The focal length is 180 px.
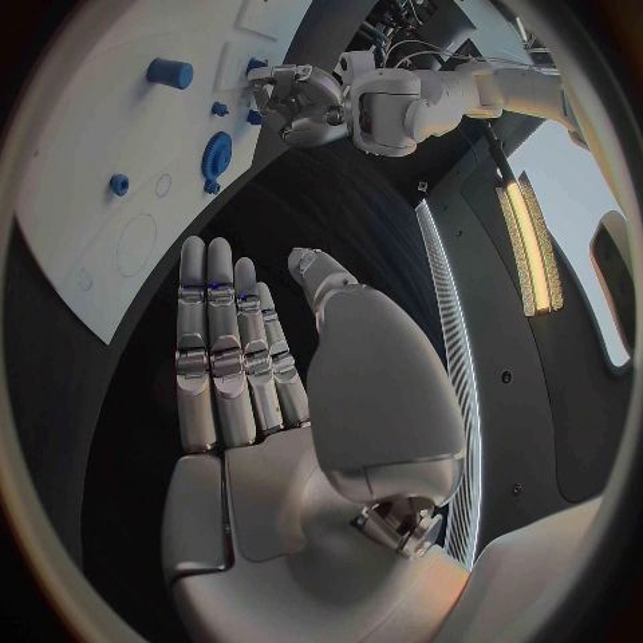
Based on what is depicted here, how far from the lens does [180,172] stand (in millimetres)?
154

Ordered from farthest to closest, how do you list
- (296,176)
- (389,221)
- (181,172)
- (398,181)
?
(398,181) → (389,221) → (296,176) → (181,172)

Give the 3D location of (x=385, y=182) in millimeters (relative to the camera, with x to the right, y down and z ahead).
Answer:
(917, -1470, 2053)

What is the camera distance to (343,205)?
117.5cm

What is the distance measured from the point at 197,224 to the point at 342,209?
1.064 metres

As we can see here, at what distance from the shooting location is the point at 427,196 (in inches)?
92.16

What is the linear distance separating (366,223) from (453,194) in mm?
1748

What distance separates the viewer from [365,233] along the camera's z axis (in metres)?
1.215

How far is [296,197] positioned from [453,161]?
2826mm

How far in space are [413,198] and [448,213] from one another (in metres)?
0.786

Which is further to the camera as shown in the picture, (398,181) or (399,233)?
(398,181)

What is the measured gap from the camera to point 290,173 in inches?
37.36

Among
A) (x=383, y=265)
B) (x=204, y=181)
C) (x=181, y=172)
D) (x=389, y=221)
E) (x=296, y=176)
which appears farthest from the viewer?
(x=389, y=221)

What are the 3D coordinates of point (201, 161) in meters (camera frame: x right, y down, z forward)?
(-0.156, -0.174, 0.182)

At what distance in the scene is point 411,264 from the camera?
61.63 inches

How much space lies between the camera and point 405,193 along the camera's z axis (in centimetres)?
243.0

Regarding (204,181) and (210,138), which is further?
(204,181)

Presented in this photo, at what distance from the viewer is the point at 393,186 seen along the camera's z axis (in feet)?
7.324

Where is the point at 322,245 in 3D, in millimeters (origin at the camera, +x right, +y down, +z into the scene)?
(32, -307, 897)

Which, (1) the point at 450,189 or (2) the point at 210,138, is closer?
(2) the point at 210,138

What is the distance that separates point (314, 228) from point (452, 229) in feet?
6.252

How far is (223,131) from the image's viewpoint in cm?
18.4

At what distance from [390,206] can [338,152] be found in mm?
741
